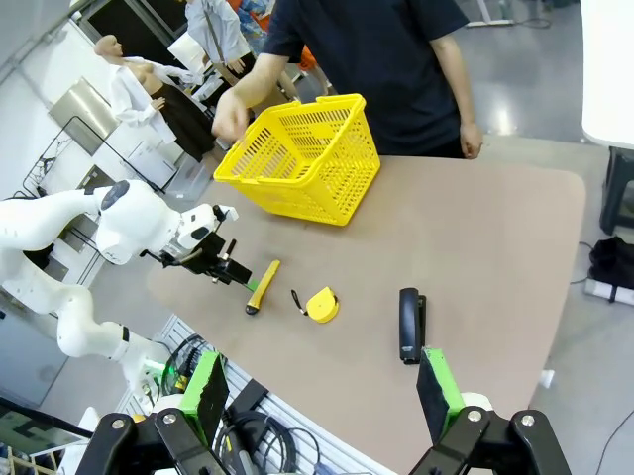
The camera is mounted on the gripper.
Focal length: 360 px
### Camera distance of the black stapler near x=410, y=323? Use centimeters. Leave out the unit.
52.6

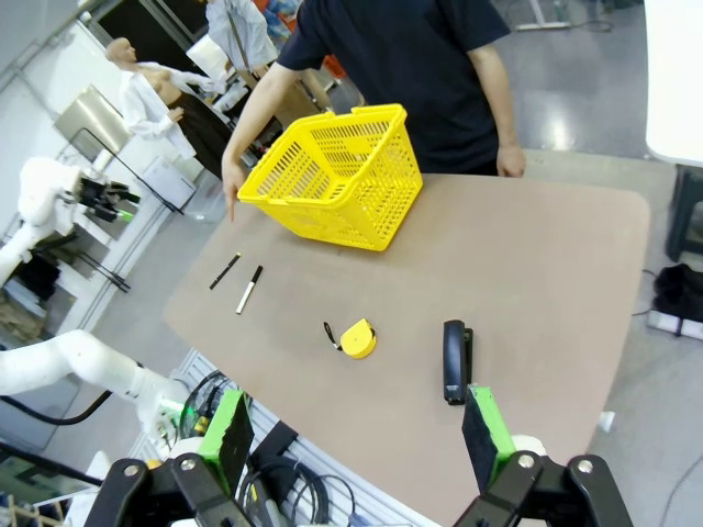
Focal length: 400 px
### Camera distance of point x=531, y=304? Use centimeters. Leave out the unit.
55.9

